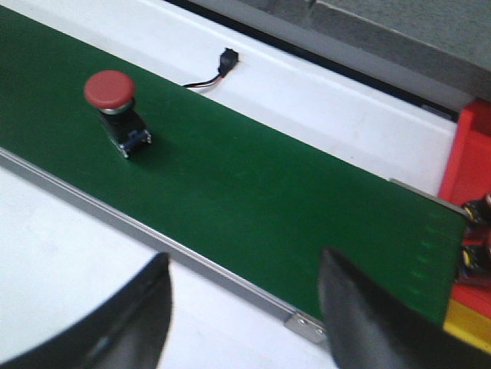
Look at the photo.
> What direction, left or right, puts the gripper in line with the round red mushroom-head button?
left
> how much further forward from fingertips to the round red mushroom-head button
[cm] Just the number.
21.2
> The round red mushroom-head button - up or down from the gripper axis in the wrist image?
up
